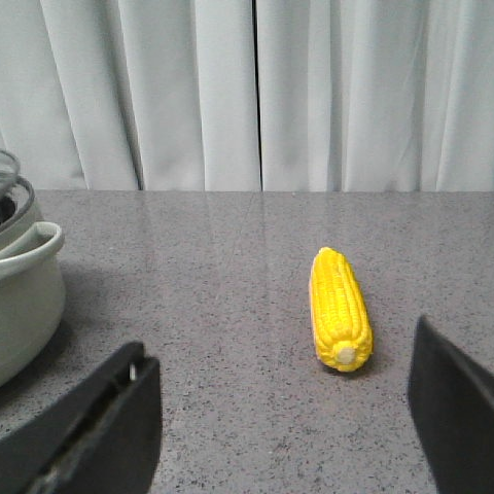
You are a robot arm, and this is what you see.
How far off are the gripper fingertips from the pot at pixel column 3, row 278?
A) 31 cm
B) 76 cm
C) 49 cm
A) 31 cm
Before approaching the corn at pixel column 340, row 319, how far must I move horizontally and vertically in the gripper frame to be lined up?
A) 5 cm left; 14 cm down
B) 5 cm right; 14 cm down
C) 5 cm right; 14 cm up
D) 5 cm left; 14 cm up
B) 5 cm right; 14 cm down
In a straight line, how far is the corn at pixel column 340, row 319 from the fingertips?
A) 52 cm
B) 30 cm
B) 30 cm
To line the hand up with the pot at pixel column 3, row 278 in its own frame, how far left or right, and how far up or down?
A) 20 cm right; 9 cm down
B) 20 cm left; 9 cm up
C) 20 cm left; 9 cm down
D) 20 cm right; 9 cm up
C) 20 cm left; 9 cm down
